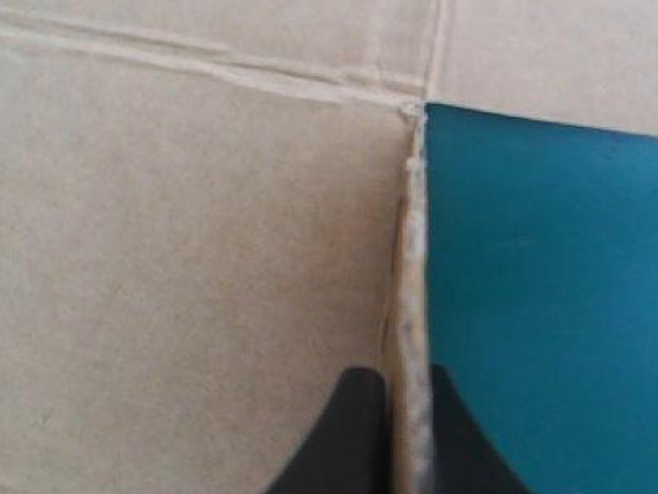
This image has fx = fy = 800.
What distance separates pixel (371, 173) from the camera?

146 millimeters

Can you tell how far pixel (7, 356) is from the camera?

174 millimeters

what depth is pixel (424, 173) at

143 millimeters

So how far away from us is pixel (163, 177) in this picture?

154 millimeters

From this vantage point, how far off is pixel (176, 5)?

142 millimeters

